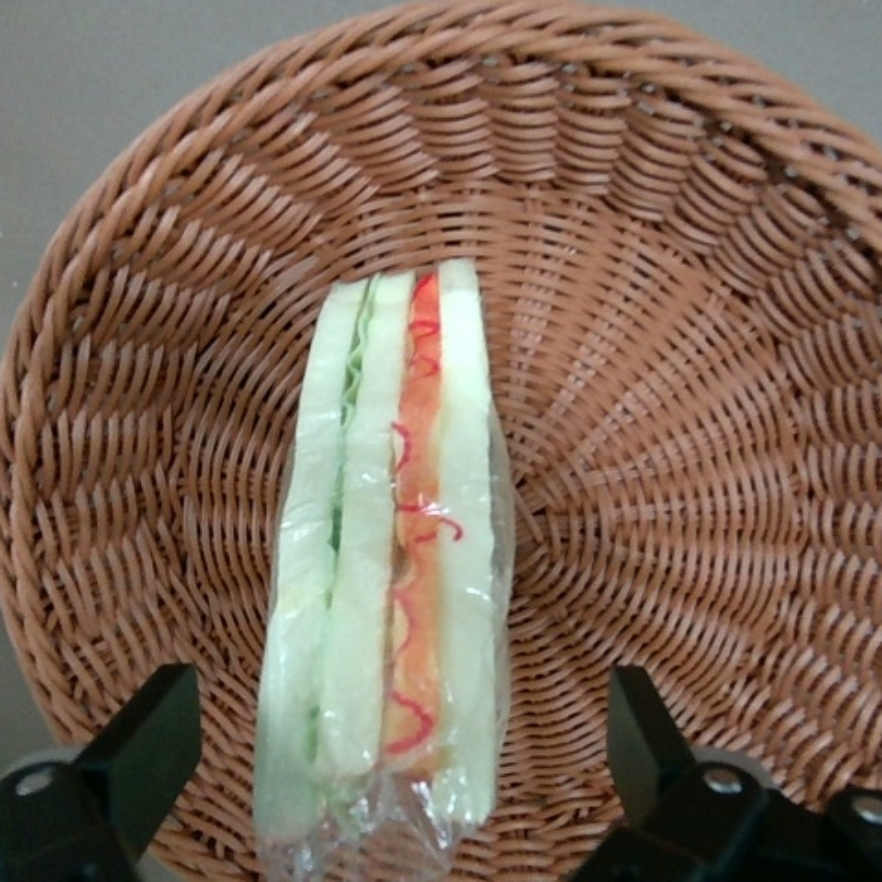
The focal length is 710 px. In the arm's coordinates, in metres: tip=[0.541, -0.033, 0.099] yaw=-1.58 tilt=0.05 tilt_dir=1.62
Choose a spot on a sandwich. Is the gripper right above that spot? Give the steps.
Sandwich: pixel (395, 570)
Going straight down, the gripper lands at: (409, 678)
Offset right in the picture ≈ -0.002 m
Offset up in the picture ≈ 0.027 m
Picture right, in the arm's axes = (cos(yaw), sin(yaw)) = (cos(-1.58), sin(-1.58)) = (-0.009, -1.000)
Picture up, in the arm's axes = (-sin(yaw), cos(yaw)) = (1.000, -0.009)
Move = offset right × picture right + offset up × picture up = -0.002 × (-0.009, -1.000) + 0.027 × (1.000, -0.009) = (0.027, 0.002) m
New position = tip + move = (0.541, -0.033) + (0.027, 0.002) = (0.568, -0.031) m
Distance to move = √(0.027² + 0.002²) = 0.027 m
Lined up (within 0.02 m)? 0.027 ≥ 0.02, so no
